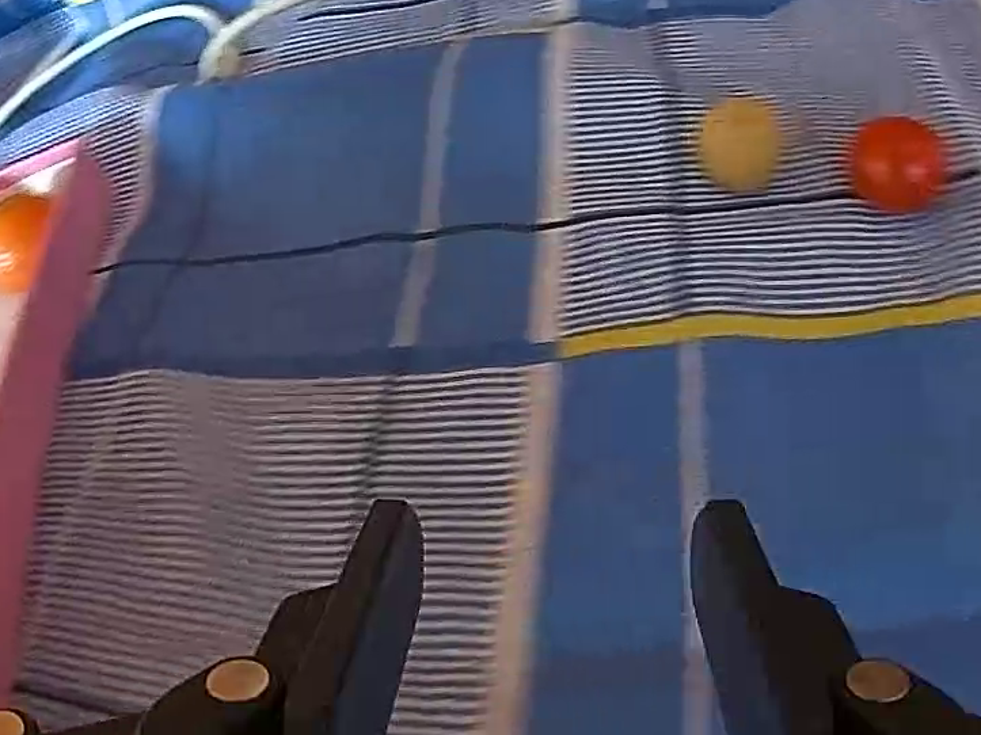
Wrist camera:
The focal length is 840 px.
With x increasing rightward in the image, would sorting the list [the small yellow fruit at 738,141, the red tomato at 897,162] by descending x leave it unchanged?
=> No
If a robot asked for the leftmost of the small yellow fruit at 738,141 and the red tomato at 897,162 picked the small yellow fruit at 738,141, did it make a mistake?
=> No
